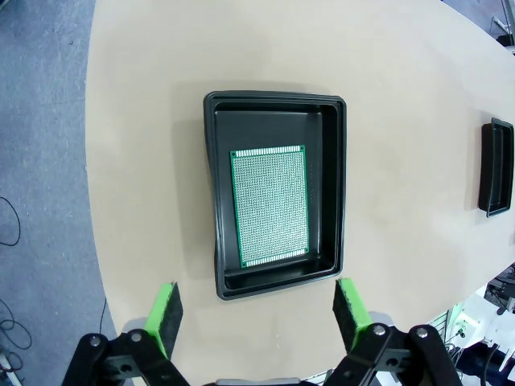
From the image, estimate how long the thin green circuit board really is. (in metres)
0.119

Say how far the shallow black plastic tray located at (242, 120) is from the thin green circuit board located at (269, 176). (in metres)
0.061

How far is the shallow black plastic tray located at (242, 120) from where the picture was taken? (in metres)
0.270

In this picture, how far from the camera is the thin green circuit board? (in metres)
0.288

